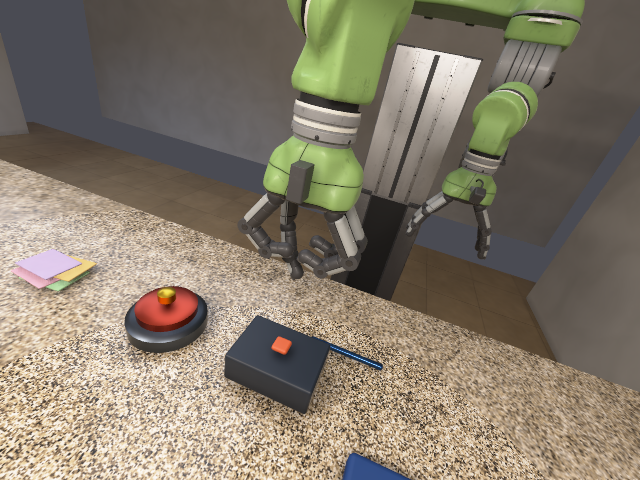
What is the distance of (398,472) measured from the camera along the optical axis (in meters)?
0.358

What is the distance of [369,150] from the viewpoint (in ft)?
3.307

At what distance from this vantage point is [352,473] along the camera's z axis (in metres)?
0.326

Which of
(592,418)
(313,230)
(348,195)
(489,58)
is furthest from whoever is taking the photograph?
(489,58)

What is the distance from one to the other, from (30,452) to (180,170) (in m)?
3.746

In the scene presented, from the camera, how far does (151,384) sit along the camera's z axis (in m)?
0.392

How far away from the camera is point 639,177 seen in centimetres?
177.4

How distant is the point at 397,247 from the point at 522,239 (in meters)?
3.499

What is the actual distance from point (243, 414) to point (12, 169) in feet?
3.315

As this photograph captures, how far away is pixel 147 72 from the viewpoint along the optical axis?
4.452 metres

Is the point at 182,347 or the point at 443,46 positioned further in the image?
the point at 443,46

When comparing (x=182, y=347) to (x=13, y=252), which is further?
(x=13, y=252)

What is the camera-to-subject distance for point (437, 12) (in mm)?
739

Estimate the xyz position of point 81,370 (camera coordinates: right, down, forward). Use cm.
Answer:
(-32.1, 17.6, 39.1)

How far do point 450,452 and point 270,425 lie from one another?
0.245 m

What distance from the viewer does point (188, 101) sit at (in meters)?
4.435

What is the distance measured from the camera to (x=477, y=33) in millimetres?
3050

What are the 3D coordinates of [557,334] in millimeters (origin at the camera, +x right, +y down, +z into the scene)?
(1653, 658, 2018)

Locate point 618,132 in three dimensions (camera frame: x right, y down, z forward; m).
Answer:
(3.111, -1.120, 3.021)

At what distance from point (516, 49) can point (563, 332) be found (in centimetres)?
208.7

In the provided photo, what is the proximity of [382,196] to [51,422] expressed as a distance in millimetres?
972

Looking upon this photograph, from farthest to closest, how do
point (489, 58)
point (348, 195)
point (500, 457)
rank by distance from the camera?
point (489, 58) > point (500, 457) > point (348, 195)

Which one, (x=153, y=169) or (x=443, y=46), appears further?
(x=153, y=169)
